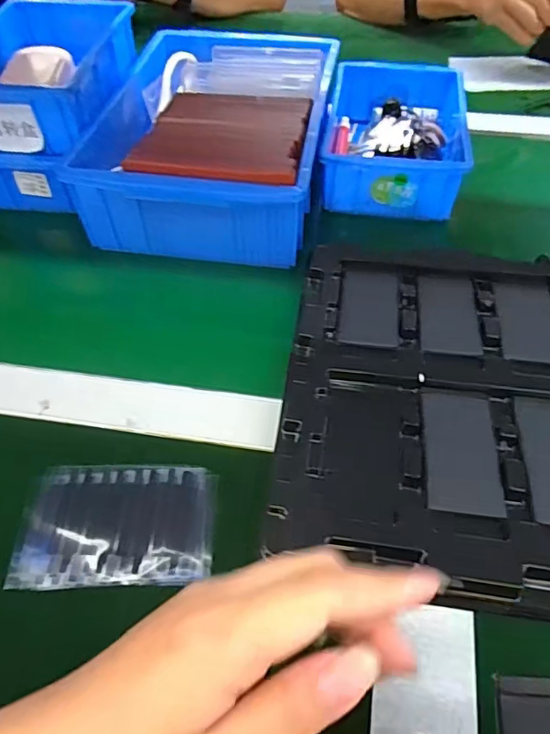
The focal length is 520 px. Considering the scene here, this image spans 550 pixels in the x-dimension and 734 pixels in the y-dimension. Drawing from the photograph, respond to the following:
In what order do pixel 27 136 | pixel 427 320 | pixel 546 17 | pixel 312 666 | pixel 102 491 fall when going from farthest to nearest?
1. pixel 546 17
2. pixel 27 136
3. pixel 427 320
4. pixel 102 491
5. pixel 312 666

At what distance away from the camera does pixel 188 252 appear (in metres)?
0.473

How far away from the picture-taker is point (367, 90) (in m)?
0.597

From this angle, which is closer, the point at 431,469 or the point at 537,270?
the point at 431,469

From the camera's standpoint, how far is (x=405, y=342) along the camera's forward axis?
37.3cm

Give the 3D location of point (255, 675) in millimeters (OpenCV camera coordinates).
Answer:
(-6, 90, 151)

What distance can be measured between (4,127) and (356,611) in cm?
48.7

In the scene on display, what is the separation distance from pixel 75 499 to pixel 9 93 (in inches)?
13.16

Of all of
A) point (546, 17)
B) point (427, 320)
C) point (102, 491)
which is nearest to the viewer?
point (102, 491)

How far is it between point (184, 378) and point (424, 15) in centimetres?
80.9

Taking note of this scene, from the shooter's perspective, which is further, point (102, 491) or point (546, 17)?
point (546, 17)

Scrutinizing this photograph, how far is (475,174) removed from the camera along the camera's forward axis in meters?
0.924

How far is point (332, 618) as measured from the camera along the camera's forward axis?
0.521ft

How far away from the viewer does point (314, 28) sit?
33.23 inches

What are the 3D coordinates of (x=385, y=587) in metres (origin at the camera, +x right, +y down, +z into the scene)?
(0.036, 0.072, 0.168)

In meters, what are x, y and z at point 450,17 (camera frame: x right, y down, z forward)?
(0.234, -0.464, 0.688)

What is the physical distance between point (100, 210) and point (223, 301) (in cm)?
68.7

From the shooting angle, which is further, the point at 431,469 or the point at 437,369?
the point at 437,369

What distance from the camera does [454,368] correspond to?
35.8cm

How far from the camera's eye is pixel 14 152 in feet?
1.552

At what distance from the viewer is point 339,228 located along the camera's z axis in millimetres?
520

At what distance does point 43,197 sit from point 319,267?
0.963 feet

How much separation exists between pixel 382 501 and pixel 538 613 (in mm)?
94
